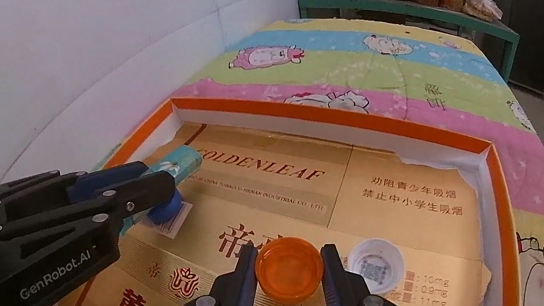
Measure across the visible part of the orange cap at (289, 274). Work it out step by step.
Real size ~ 3.1 cm
Opposite edges: (289, 236), (289, 304)
Size in the image = 304 - 236 = 68 px
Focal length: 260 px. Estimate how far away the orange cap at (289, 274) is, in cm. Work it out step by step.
Distance = focal length * real size / size in the image = 260 * 3.1 / 68 = 11.9 cm
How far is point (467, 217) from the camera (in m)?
0.151
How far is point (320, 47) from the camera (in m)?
0.387
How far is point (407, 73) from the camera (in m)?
0.308
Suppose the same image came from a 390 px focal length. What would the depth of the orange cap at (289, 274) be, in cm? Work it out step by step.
Distance = focal length * real size / size in the image = 390 * 3.1 / 68 = 17.8 cm
